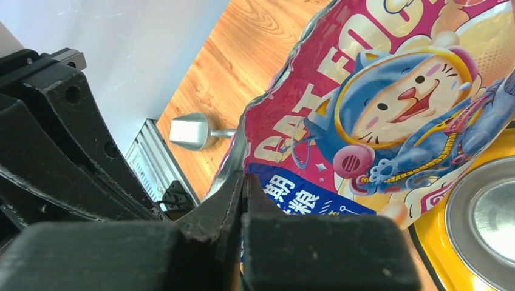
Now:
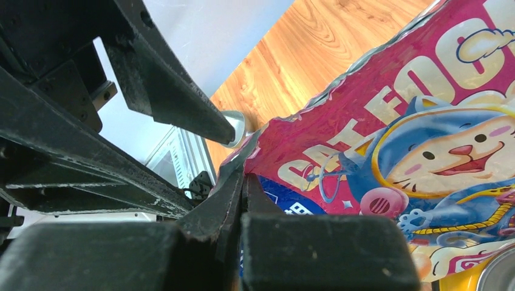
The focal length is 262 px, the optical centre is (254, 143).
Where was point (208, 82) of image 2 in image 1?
[162, 92]
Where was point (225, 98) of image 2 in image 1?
[182, 103]
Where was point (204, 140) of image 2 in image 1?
[169, 150]
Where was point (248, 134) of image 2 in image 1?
[213, 133]
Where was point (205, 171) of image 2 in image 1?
[176, 180]
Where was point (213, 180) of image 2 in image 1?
[186, 187]
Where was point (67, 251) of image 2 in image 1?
on the gripper
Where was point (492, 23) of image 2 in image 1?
out of view
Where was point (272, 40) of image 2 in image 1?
[218, 37]
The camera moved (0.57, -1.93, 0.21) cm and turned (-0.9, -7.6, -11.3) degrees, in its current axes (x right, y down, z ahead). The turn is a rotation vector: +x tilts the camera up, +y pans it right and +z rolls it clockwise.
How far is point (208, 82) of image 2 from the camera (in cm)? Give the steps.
Same point in image 1: (162, 92)
Lens distortion: small
Corrected for the turn = (162, 92) rotated by (0.9, 7.6, 11.3) degrees = (211, 76)
Shift in y = 76 - 82 = -6 px, too small to triangulate
Estimated depth ≈ 68.6 cm
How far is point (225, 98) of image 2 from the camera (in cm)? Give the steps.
Same point in image 1: (182, 103)
Lens distortion: small
Corrected for the turn = (182, 103) rotated by (0.9, 7.6, 11.3) degrees = (227, 90)
Shift in y = 90 - 98 = -8 px, too small to triangulate
Estimated depth ≈ 64.9 cm
